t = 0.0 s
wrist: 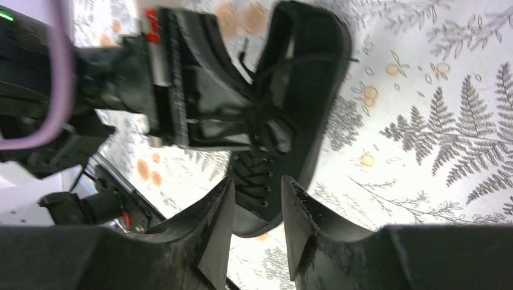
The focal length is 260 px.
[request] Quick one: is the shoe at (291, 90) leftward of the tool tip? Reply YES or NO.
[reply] NO
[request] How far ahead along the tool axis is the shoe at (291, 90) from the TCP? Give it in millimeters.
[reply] 82mm from the fingertips.
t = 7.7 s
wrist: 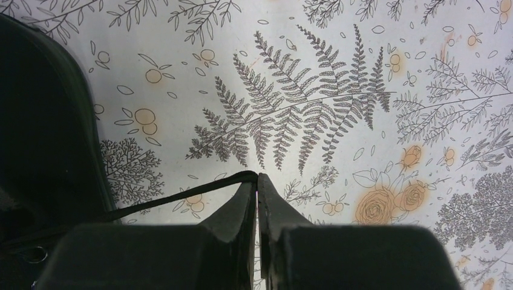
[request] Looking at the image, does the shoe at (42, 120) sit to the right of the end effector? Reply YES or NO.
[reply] NO
